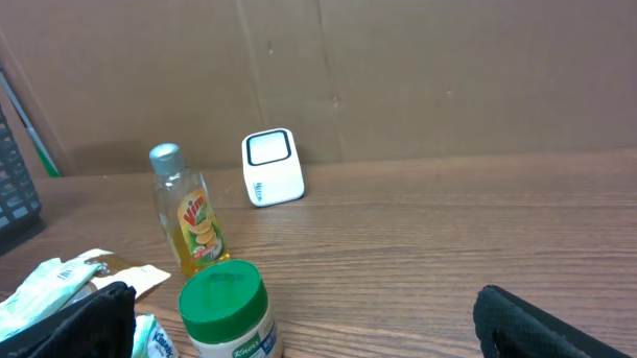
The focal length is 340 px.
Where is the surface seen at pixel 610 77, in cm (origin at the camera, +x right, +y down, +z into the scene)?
(41.1, -14.3, 47.7)

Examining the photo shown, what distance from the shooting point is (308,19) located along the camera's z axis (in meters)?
0.555

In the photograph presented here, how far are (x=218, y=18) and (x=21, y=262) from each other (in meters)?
0.512

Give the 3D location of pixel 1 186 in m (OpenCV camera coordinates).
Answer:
(-0.517, 0.012, 0.539)

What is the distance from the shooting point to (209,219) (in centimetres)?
38.7

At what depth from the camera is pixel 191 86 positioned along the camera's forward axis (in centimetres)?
67.5

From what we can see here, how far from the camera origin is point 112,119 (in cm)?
78.0

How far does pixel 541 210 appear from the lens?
41.7cm

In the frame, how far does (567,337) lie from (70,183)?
1.016m

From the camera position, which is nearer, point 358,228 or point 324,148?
point 358,228

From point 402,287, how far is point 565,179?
12.08 inches

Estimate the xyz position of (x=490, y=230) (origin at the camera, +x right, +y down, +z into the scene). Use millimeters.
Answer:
(201, 60, 399)

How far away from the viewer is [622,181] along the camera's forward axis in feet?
1.449

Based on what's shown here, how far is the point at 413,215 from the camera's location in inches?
17.91

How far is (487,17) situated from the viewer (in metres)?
0.484

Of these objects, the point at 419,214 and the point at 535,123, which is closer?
the point at 419,214

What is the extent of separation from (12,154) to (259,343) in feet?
1.895

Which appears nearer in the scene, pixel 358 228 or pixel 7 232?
pixel 358 228

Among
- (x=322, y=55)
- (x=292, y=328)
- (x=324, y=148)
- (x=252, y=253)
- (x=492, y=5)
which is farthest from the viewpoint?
(x=324, y=148)

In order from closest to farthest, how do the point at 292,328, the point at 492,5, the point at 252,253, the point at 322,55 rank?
1. the point at 292,328
2. the point at 252,253
3. the point at 492,5
4. the point at 322,55

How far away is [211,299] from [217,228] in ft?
0.519

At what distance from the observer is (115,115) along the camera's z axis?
0.770 meters

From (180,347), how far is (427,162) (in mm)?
463
